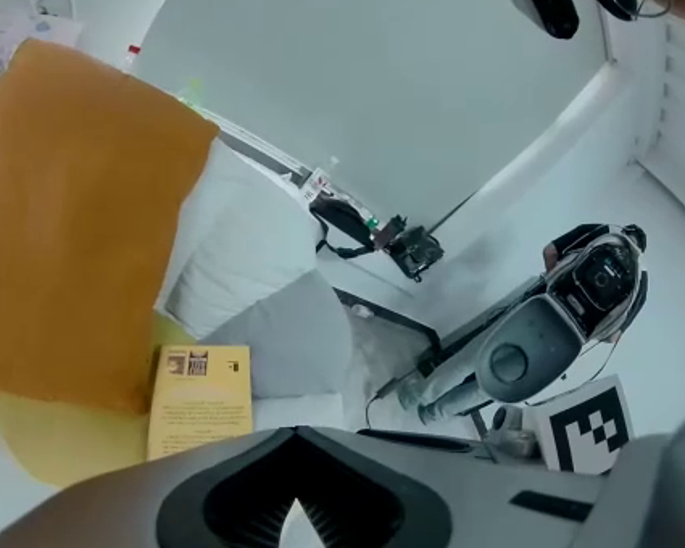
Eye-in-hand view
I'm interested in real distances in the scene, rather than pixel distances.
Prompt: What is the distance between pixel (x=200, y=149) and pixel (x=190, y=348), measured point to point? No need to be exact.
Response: ~364 mm

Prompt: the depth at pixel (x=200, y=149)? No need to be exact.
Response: 372 mm.

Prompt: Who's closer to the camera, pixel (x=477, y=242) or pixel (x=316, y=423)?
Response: Pixel (x=316, y=423) is closer.

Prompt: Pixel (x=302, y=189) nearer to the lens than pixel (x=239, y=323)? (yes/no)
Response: no

